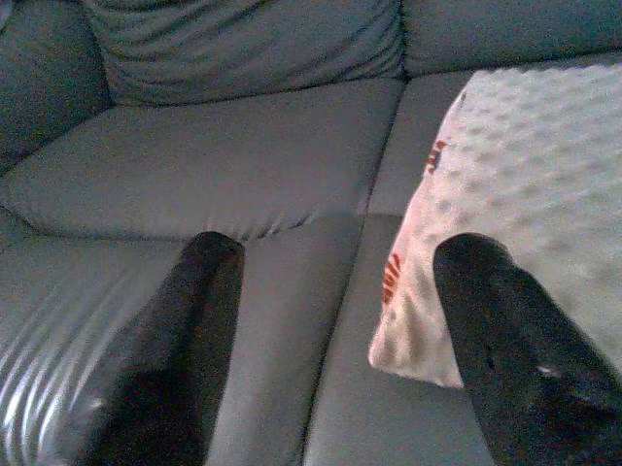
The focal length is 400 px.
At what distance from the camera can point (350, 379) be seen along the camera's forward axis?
0.768ft

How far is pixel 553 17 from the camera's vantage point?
0.44 m

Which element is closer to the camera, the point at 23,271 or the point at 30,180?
the point at 23,271

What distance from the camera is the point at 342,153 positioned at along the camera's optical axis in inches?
16.67

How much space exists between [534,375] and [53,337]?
35.8cm

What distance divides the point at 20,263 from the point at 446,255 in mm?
467

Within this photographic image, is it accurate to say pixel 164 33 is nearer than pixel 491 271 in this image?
No

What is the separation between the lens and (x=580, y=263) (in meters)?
0.14

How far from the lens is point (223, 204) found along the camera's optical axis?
0.41 meters

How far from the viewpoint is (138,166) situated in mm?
510

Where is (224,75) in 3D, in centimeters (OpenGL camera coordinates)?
(-13.4, 23.1, -58.1)

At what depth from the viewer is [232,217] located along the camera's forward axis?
39.1cm

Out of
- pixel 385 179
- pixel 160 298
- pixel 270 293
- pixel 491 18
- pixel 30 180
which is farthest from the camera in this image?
pixel 30 180

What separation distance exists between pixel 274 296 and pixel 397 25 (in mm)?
417

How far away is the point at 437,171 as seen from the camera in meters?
0.23

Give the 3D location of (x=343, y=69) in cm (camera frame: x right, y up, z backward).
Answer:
(3.9, 22.3, -54.2)

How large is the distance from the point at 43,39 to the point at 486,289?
0.82 metres

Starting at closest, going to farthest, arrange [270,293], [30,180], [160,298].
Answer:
[160,298] → [270,293] → [30,180]

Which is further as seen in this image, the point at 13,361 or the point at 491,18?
the point at 491,18

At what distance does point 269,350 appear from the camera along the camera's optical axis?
25.8cm

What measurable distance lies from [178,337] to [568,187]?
18.5cm

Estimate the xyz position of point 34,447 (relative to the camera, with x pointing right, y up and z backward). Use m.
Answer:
(-0.189, -0.145, -0.265)

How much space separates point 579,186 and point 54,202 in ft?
1.80
